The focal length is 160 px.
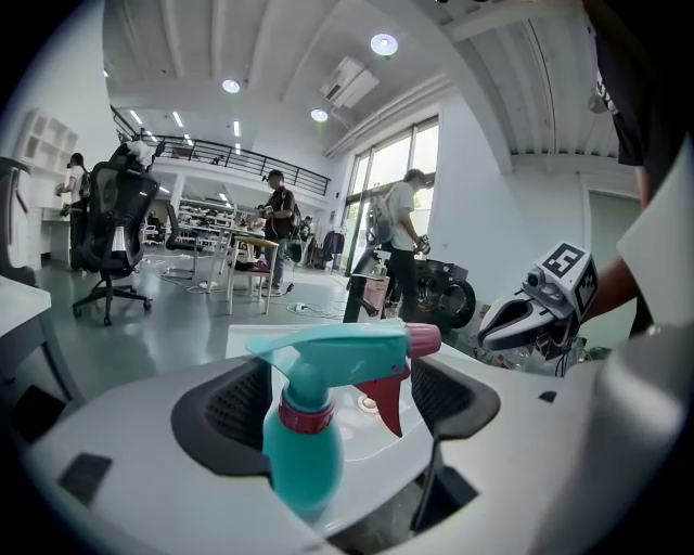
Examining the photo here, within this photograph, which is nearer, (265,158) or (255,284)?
(255,284)

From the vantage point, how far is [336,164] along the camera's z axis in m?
6.296

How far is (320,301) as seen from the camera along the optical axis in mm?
2338

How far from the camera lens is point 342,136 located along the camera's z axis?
18.326 feet

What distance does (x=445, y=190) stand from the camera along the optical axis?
2.564 meters

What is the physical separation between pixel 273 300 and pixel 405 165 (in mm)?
4531

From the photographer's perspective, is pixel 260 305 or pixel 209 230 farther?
pixel 209 230

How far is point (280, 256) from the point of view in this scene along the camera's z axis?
206.7cm

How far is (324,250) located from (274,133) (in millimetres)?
5006

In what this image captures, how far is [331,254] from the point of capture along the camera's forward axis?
18.531ft

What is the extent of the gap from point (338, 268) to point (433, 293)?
4.099 meters

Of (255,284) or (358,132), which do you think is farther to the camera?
(358,132)

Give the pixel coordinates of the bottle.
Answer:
(304, 435)

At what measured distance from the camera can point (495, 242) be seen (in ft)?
6.202

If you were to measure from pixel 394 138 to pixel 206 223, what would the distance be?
680.7 centimetres

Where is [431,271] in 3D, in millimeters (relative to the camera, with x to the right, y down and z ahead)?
(1123, -59, 2051)

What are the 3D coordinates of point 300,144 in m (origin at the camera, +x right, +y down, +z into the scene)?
(-1.844, -5.263, 5.397)

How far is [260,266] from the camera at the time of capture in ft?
5.002
